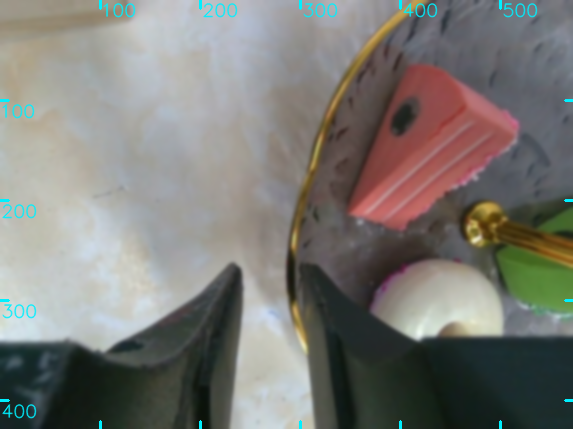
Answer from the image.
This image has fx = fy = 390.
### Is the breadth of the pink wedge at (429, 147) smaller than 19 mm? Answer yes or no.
no

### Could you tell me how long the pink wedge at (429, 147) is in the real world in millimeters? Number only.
69

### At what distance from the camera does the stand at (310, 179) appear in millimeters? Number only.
176

